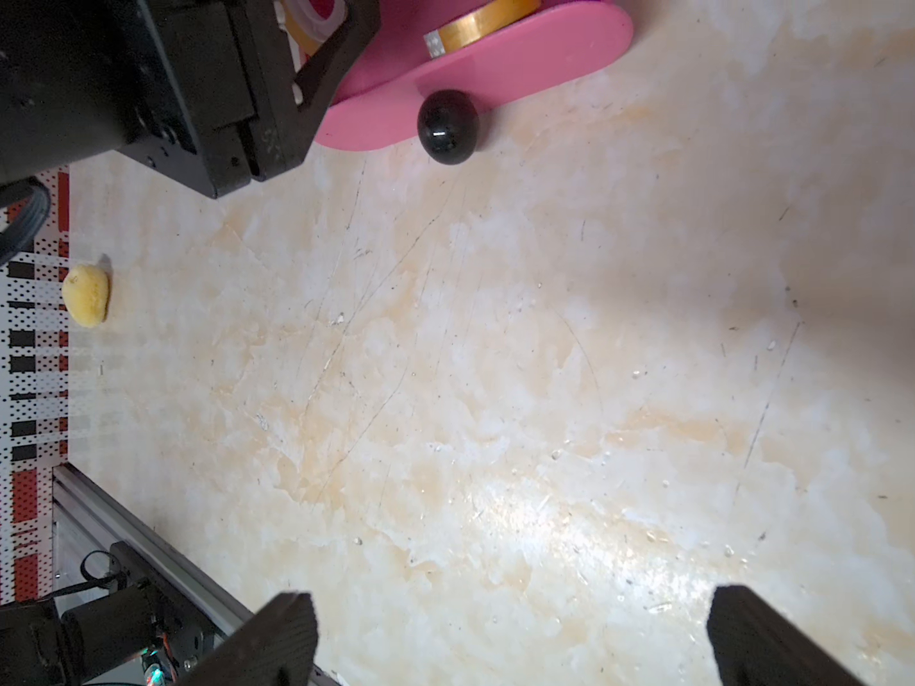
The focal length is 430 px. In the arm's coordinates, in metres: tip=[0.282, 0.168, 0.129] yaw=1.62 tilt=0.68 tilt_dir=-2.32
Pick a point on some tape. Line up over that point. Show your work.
Tape: pixel (466, 36)
Where the gripper would land: (635, 497)
Error right in the picture: about -0.055 m
Error up in the picture: about 0.181 m
Picture right, in the arm's axes = (cos(yaw), sin(yaw)) = (cos(1.62), sin(1.62)) = (-0.049, 0.999)
Picture up, in the arm's axes = (-sin(yaw), cos(yaw)) = (-0.999, -0.049)
Move = error right * picture right + error up * picture up = -0.055 * (-0.049, 0.999) + 0.181 * (-0.999, -0.049) = (-0.178, -0.064) m
Goal = tip + move = (0.282, 0.168) + (-0.178, -0.064) = (0.104, 0.104) m
Distance to move = sqrt((-0.178)^2 + (-0.064)^2) = 0.189 m
Lined up before the move (within 0.02 m)? 0.189 >= 0.02, so no
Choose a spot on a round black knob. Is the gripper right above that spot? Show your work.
Round black knob: pixel (449, 124)
Where the gripper would land: (635, 497)
Error right in the picture: about -0.079 m
Error up in the picture: about 0.164 m
Picture right, in the arm's axes = (cos(yaw), sin(yaw)) = (cos(1.62), sin(1.62)) = (-0.049, 0.999)
Picture up, in the arm's axes = (-sin(yaw), cos(yaw)) = (-0.999, -0.049)
Move = error right * picture right + error up * picture up = -0.079 * (-0.049, 0.999) + 0.164 * (-0.999, -0.049) = (-0.160, -0.087) m
Goal = tip + move = (0.282, 0.168) + (-0.160, -0.087) = (0.122, 0.081) m
Distance to move = sqrt((-0.160)^2 + (-0.087)^2) = 0.182 m
Lined up (within 0.02 m)? 0.182 >= 0.02, so no
